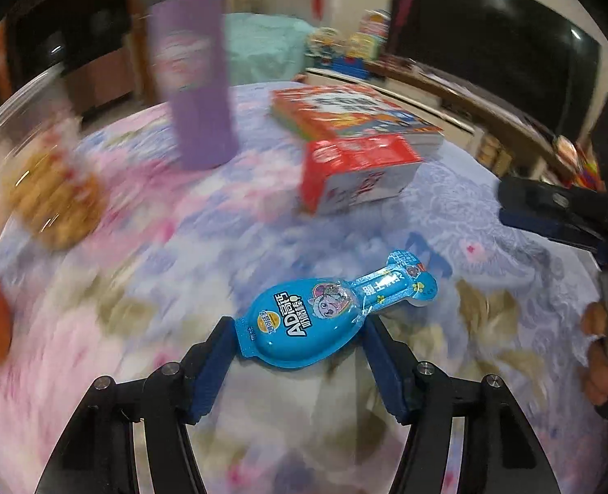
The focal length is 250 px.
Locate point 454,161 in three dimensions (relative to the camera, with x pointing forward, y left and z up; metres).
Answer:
(0.250, -0.180, 0.104)

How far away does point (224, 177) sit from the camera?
0.653 ft

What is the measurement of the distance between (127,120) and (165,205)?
314 millimetres

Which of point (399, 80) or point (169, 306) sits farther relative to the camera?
point (399, 80)

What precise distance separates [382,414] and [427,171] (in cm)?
22.4

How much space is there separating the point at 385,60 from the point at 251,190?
150.1cm

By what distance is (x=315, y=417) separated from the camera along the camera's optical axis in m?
0.089

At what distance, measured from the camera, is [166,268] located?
0.463 ft

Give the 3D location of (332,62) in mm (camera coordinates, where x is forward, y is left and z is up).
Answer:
(1349, -200, 1235)

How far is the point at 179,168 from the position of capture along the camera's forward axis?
0.212 meters

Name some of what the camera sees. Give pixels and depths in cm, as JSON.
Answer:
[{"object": "blue spoon-shaped snack pack", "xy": [310, 326], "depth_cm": 10.2}, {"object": "floral tablecloth", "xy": [147, 273], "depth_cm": 13.7}, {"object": "red carton", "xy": [359, 171], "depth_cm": 14.7}]

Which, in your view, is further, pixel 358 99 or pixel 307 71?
pixel 307 71

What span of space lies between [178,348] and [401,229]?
159mm

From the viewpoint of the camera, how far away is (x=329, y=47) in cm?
130.3

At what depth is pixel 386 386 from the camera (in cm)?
7.7

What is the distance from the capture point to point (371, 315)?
0.358ft

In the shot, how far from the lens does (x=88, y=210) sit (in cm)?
15.3

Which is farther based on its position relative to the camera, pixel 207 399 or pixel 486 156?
pixel 486 156
